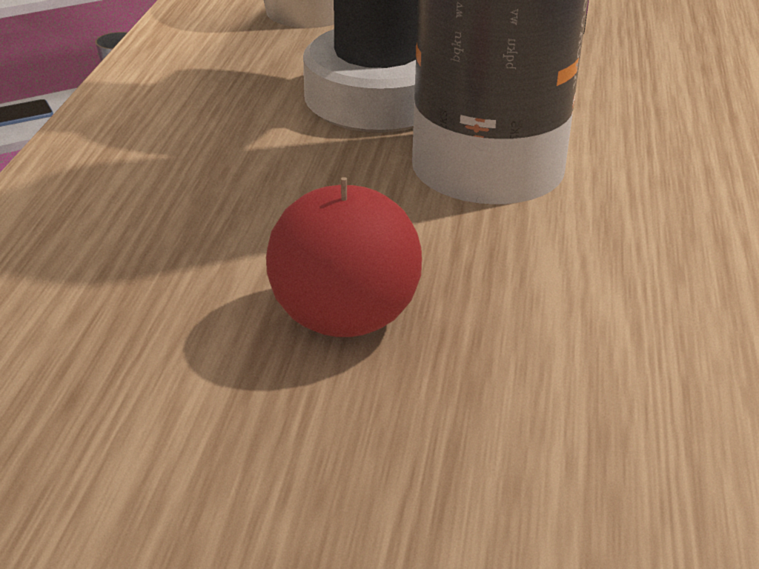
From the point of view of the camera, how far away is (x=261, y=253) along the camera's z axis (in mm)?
548

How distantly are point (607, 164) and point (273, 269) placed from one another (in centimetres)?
24.7

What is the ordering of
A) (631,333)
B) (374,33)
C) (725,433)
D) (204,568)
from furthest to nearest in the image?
(374,33)
(631,333)
(725,433)
(204,568)

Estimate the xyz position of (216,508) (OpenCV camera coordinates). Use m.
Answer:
(-0.061, 0.085, 0.409)

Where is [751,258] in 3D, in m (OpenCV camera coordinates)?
(0.190, -0.013, 0.551)

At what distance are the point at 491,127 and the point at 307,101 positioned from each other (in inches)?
6.06

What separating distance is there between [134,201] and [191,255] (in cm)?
6.4

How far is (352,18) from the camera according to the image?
635mm

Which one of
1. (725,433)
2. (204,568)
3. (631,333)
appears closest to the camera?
(204,568)

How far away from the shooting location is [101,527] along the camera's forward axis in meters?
0.400

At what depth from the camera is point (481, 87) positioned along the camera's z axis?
0.552 meters

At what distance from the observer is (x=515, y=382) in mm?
470

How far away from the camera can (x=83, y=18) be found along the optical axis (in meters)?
2.561

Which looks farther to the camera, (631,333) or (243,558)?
(631,333)

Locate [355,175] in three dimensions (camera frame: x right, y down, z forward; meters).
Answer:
(-0.014, -0.062, 0.613)

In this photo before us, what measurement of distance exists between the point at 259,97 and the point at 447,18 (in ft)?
0.615

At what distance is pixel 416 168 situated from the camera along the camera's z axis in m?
0.613

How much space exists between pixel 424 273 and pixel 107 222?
170mm

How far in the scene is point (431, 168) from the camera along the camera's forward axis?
0.596 m

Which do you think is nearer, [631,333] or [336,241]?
[336,241]

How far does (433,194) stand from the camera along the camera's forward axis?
598mm

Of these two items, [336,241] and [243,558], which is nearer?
[243,558]

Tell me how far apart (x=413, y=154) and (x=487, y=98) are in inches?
2.89
